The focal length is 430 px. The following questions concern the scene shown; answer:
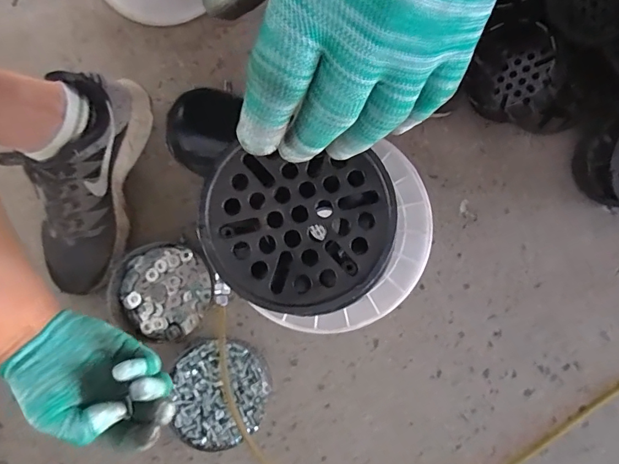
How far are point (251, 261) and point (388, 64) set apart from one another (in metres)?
0.175

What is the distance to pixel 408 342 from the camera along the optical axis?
577 mm

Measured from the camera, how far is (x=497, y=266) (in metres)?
0.586

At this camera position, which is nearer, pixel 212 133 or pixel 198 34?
pixel 212 133

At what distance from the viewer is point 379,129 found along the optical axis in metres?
0.195

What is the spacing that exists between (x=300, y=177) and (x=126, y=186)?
1.399 feet

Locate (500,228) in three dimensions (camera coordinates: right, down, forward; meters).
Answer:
(0.275, -0.005, 0.592)

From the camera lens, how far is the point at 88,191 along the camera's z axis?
0.554m

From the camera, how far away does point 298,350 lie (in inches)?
23.41

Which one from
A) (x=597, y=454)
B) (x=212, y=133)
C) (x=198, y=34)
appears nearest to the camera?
(x=212, y=133)

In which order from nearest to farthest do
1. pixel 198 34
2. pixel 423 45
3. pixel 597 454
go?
pixel 423 45 → pixel 597 454 → pixel 198 34

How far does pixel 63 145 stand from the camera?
20.28 inches

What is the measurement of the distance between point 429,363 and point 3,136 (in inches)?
21.99

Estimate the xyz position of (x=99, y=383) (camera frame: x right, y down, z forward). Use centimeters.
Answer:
(-18.4, 13.5, 40.1)

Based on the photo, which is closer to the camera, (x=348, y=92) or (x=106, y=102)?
(x=348, y=92)

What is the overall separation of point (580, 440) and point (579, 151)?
0.396 meters

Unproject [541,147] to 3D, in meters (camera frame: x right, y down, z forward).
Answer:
(0.341, -0.123, 0.597)

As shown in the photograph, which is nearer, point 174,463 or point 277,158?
point 277,158

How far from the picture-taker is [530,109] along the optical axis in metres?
0.554

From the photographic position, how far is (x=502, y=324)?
572 millimetres

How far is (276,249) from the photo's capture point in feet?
0.990

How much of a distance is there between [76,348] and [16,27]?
0.538 meters

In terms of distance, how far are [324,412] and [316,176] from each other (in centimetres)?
38.8
